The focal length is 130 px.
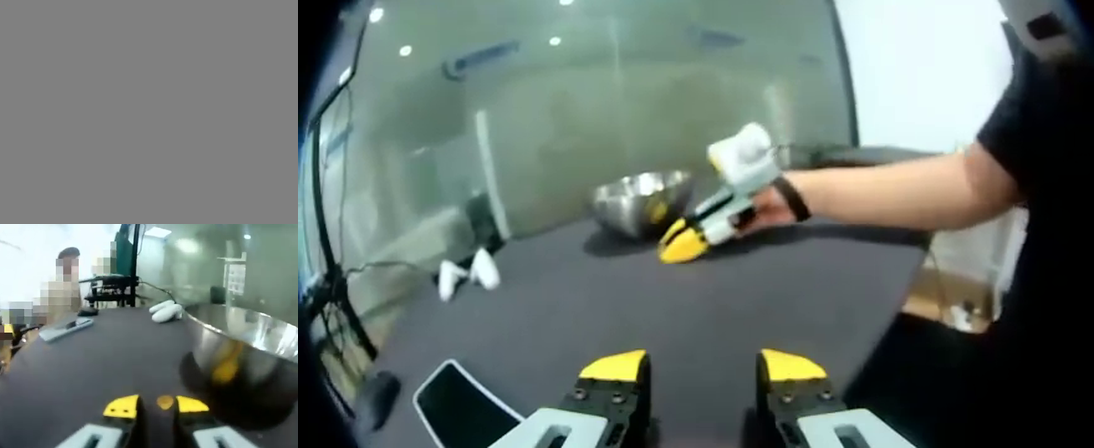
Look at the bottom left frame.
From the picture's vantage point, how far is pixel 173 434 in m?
0.088

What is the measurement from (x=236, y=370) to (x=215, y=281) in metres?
0.603

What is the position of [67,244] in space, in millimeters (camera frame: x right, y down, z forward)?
(-1932, -2083, 2005)

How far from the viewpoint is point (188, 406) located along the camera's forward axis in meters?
0.084

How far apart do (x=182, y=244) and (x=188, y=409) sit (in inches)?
35.92

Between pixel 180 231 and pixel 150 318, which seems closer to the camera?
pixel 150 318

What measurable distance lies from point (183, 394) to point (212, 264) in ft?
2.057

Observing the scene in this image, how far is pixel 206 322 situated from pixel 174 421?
5.44 inches

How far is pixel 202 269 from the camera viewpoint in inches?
23.48

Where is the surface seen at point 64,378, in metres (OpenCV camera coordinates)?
(-0.120, 0.059, 0.148)

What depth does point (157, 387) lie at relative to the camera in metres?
0.147

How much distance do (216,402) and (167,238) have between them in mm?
1118

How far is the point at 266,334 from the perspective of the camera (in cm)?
15.0

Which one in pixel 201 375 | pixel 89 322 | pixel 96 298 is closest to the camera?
pixel 201 375

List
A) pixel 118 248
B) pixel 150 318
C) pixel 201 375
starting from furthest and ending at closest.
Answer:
pixel 118 248, pixel 150 318, pixel 201 375

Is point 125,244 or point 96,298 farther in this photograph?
point 96,298

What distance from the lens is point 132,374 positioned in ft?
0.558

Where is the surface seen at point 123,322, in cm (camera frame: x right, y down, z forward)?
(-7.7, -3.9, 38.8)

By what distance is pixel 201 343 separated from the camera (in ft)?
0.317

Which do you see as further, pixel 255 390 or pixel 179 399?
pixel 179 399

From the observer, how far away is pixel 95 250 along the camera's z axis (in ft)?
7.339

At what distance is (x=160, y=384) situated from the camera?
153 millimetres

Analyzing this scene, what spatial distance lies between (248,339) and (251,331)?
0.056 ft
